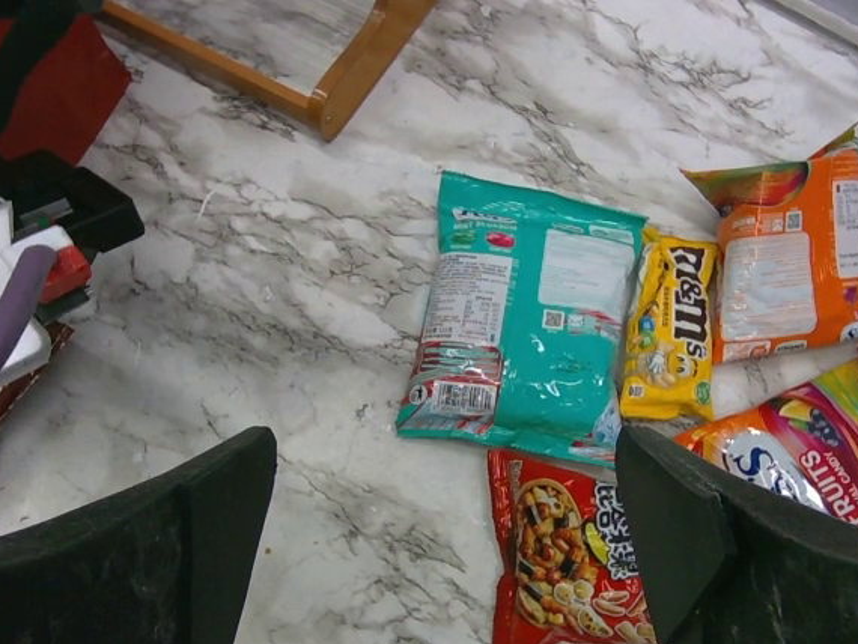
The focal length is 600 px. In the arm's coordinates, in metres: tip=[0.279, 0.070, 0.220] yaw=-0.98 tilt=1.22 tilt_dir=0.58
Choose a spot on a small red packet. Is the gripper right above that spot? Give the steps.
Small red packet: pixel (571, 587)
Going straight down, the gripper lands at: (436, 513)
Gap right in the image ≈ 0.067 m
Gap up in the image ≈ -0.040 m
Image right, in the arm's axes = (cos(yaw), sin(yaw)) = (cos(-0.98), sin(-0.98)) = (0.557, -0.830)
Image up, in the arm's axes = (-sin(yaw), cos(yaw)) = (0.830, 0.557)
Move = gap right * image right + gap up * image up = 0.067 * (0.557, -0.830) + (-0.040) * (0.830, 0.557) = (0.004, -0.078) m
Goal = tip + move = (0.279, 0.070) + (0.004, -0.078) = (0.283, -0.008) m
Distance to move = sqrt(0.004^2 + (-0.078)^2) = 0.078 m
Lined up (within 0.02 m)? 0.078 >= 0.02, so no
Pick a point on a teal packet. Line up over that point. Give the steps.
Teal packet: pixel (515, 361)
Going straight down, the gripper lands at: (436, 513)
Gap right in the image ≈ 0.043 m
Gap up in the image ≈ 0.081 m
Image right, in the arm's axes = (cos(yaw), sin(yaw)) = (cos(-0.98), sin(-0.98)) = (0.557, -0.830)
Image up, in the arm's axes = (-sin(yaw), cos(yaw)) = (0.830, 0.557)
Move = gap right * image right + gap up * image up = 0.043 * (0.557, -0.830) + 0.081 * (0.830, 0.557) = (0.091, 0.009) m
Goal = tip + move = (0.279, 0.070) + (0.091, 0.009) = (0.370, 0.079) m
Distance to move = sqrt(0.091^2 + 0.009^2) = 0.091 m
Lined up before moving (within 0.02 m)? 0.091 >= 0.02, so no
